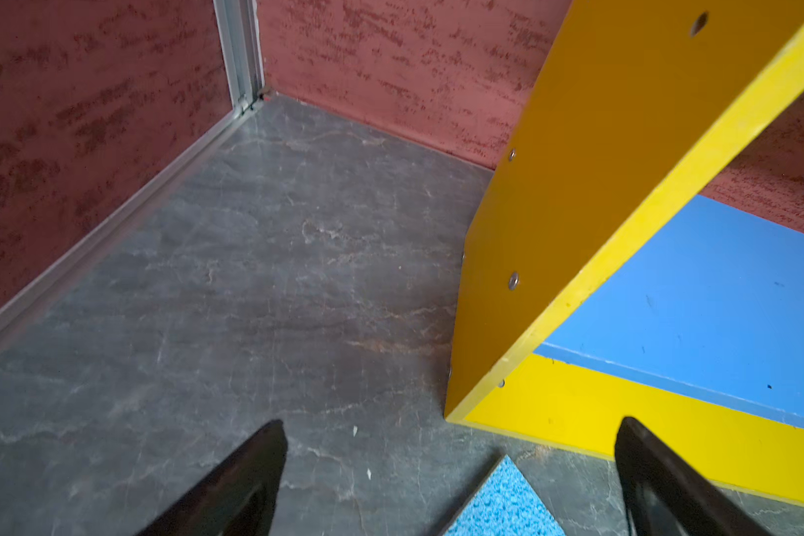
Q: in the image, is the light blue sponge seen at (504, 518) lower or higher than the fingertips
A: Lower.
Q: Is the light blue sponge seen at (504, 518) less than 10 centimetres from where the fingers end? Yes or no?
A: No.
